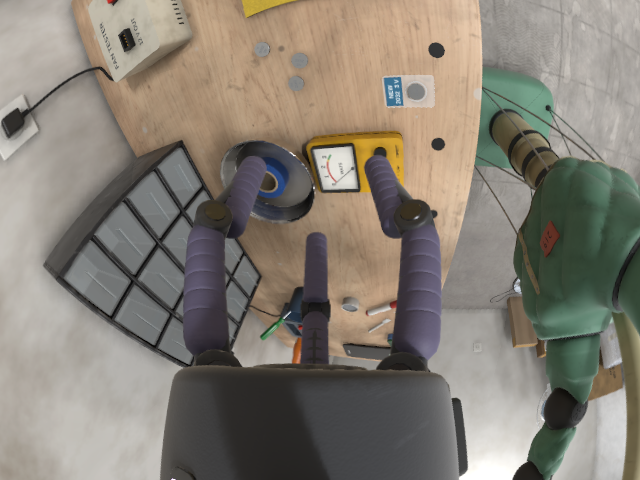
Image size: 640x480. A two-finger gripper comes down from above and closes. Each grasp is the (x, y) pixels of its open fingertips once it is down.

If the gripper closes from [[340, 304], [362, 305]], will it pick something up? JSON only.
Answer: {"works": true}

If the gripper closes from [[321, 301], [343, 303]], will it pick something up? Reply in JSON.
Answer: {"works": false, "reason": "finger_hits_object"}

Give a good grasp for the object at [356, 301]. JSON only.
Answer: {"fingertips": [[338, 300], [362, 304]]}

